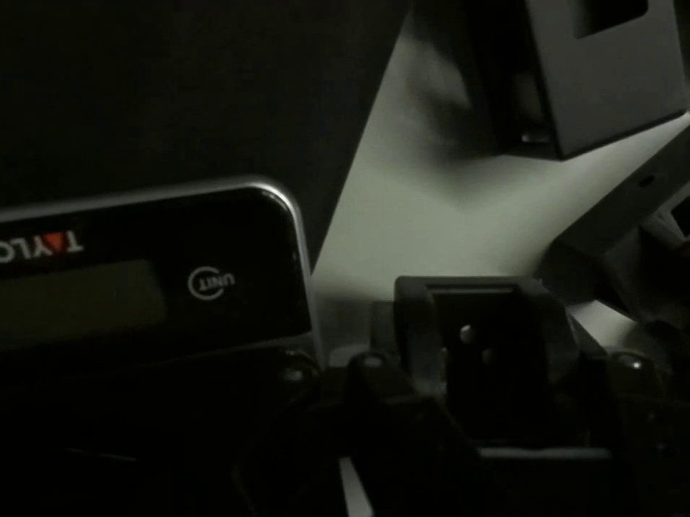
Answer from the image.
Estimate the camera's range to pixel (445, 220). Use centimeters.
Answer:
20.1cm
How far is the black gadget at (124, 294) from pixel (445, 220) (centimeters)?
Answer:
11.4cm
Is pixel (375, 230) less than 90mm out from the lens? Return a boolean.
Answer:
False
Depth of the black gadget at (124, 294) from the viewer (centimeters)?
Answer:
15.6cm
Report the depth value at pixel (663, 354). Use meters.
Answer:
0.226m
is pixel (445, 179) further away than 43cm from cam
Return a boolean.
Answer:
False
